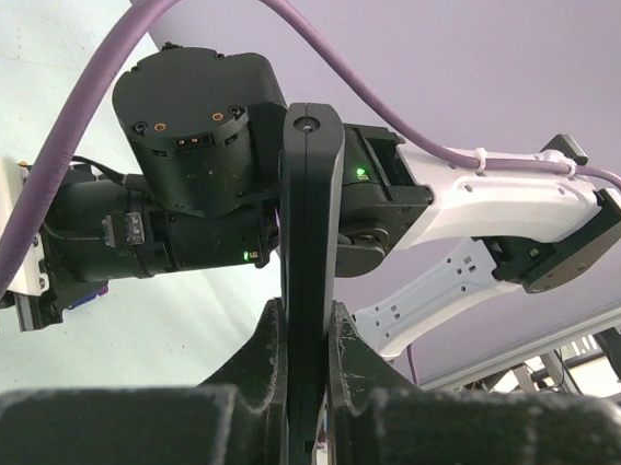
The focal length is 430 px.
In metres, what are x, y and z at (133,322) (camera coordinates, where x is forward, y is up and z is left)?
(0.400, -0.085, 0.167)

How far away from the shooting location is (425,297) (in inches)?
18.41

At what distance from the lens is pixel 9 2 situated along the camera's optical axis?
465 mm

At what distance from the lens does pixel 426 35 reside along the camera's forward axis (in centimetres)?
73.1

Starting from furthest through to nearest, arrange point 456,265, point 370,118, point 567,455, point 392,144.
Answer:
point 370,118 → point 456,265 → point 392,144 → point 567,455

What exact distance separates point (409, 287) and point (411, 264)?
35.5 cm

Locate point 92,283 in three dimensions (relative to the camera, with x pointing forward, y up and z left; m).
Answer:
(0.251, -0.030, 0.128)

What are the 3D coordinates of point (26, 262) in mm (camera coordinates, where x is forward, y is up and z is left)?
(195, -14, 130)

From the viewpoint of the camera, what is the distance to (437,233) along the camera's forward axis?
11.40 inches

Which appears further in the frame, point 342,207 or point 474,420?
point 342,207

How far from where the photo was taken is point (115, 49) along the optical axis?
0.118 m

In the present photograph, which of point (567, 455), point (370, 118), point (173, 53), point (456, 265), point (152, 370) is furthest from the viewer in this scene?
point (370, 118)

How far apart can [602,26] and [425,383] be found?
703 mm

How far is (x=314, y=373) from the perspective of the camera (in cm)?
11.8

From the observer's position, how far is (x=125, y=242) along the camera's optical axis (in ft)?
0.731

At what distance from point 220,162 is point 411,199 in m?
0.113

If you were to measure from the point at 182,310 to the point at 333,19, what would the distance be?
57.8 cm

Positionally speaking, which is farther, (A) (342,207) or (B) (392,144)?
(B) (392,144)

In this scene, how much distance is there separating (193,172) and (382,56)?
0.667m

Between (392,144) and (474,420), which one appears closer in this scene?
(474,420)

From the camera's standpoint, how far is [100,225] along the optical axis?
222 mm

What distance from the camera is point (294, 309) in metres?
0.107
